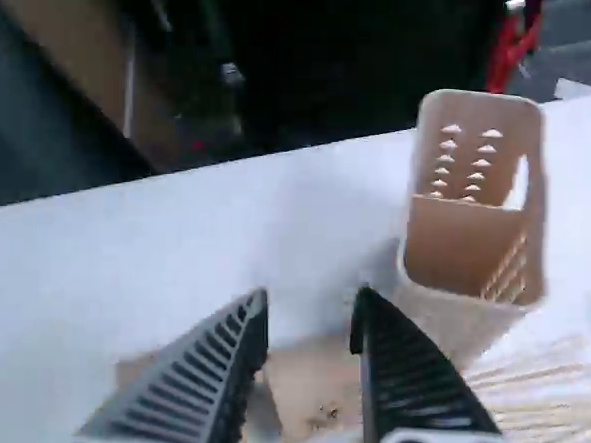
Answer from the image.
If you measured from the camera, would the point at (326, 151) or the point at (23, 52) be closer?
point at (326, 151)
The point at (283, 93) is how far from the camera? (in centimeters) Digits only.
69.1
depth of the point at (175, 263)
(in centimeters) Digits only.
43.7
Depth to the point at (77, 181), please. (in centimeters) Digits only.
103.9
If I drew a straight line from the point at (167, 281) to the point at (326, 151), how long would it be? (in centimeters) Digits only.
21.4
